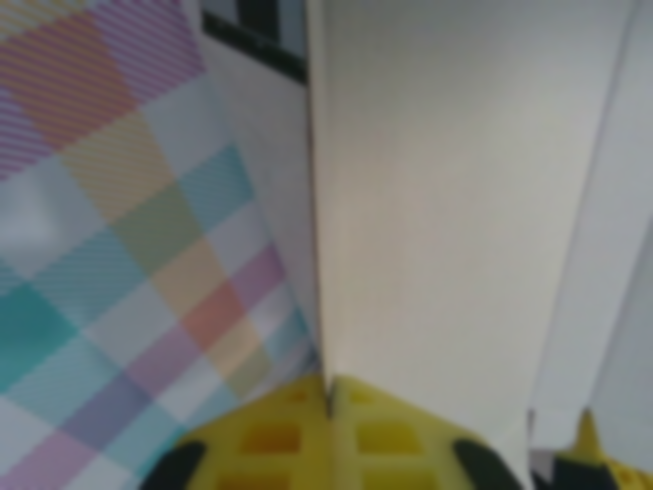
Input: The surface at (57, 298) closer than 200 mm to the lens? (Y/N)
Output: N
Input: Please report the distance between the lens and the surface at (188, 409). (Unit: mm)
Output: 618
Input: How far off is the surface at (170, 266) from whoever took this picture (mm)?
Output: 493
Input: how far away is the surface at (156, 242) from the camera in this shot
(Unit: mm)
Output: 464
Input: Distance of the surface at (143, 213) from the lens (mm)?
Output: 437
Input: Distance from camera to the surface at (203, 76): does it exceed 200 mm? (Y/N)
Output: Y
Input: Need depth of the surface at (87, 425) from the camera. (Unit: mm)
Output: 487
